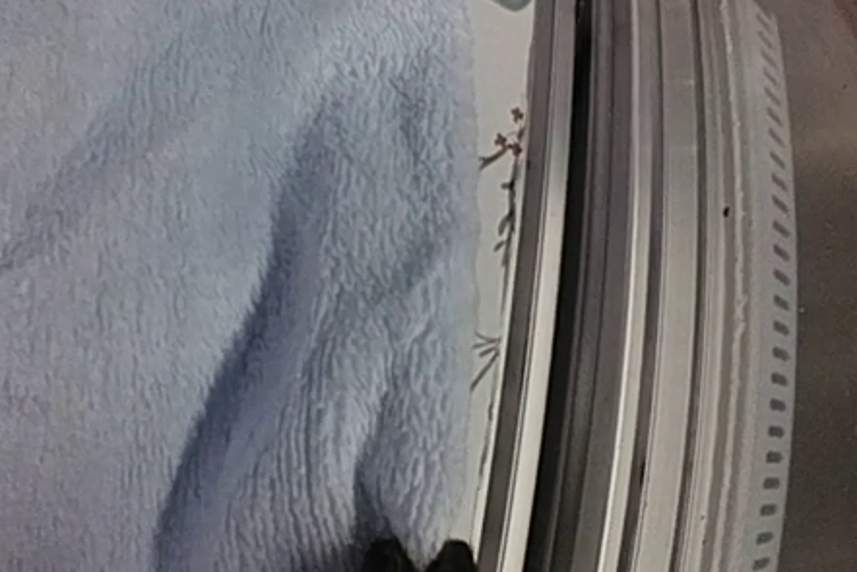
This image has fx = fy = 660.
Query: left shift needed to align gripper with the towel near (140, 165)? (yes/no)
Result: Yes.
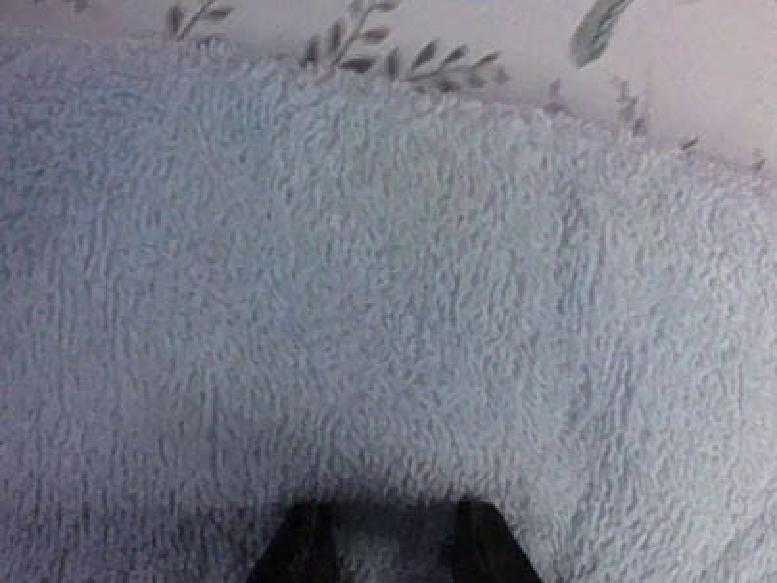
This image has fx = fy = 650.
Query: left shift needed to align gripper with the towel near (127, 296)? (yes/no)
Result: Yes.
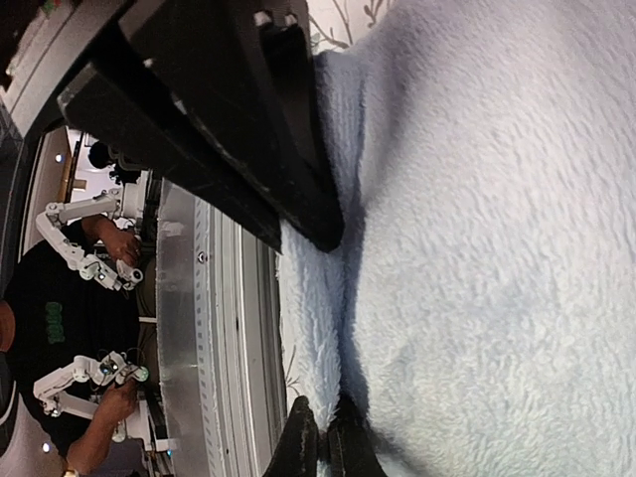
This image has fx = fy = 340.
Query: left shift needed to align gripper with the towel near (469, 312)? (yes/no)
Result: No.
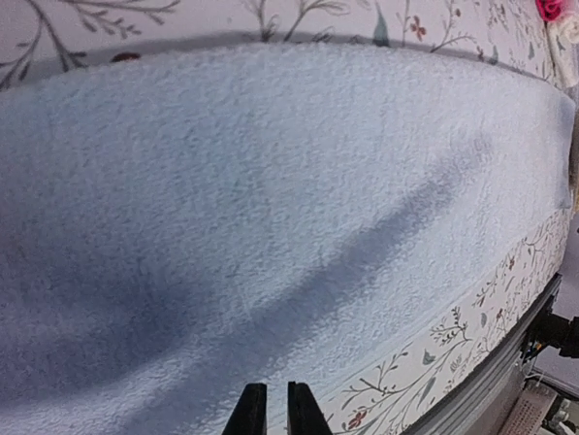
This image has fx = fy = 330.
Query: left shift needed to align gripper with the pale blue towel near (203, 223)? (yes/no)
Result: Yes.
